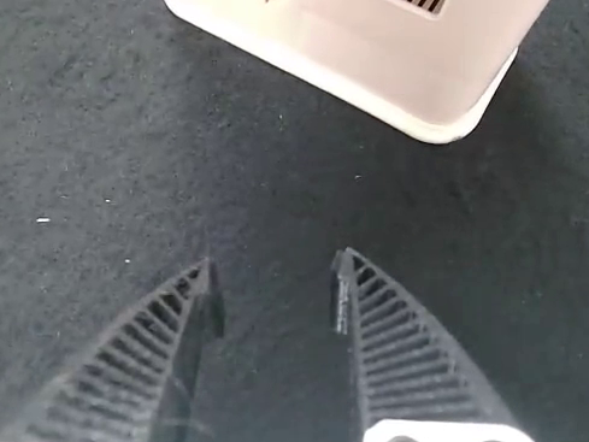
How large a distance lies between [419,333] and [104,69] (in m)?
0.17

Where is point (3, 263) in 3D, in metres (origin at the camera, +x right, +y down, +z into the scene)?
(-0.100, 0.015, 0.184)

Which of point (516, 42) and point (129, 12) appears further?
point (129, 12)

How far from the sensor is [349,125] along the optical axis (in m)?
0.21

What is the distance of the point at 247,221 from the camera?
0.631 feet

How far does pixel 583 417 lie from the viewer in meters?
0.17

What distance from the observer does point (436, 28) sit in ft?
0.53

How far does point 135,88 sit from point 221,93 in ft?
0.11

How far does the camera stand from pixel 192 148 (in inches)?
7.94

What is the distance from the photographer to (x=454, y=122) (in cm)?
20.2

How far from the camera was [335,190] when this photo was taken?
0.20 meters

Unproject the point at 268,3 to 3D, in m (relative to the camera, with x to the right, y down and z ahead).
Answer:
(-0.009, -0.078, 0.193)

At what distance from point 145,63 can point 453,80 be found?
118 millimetres

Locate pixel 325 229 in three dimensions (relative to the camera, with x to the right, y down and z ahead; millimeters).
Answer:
(11, 3, 193)

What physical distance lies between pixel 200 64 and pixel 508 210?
12.8 centimetres

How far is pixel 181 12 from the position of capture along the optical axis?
22.2 cm

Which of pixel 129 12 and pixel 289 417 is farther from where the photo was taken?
pixel 129 12

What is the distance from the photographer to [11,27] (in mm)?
218

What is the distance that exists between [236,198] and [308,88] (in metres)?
0.05

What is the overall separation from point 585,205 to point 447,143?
0.170 ft
